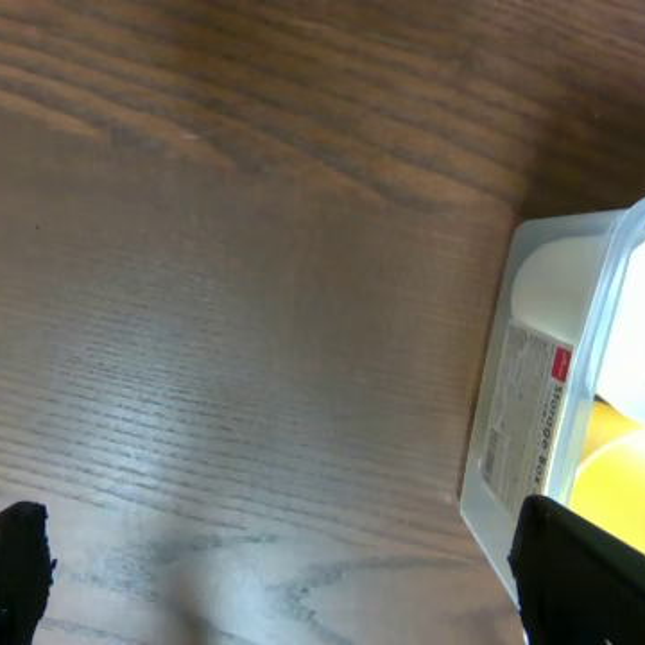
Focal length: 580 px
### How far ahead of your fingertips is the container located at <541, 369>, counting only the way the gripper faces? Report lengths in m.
~0.134 m

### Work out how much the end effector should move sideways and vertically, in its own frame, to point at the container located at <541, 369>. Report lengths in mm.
right: 112 mm and down: 49 mm

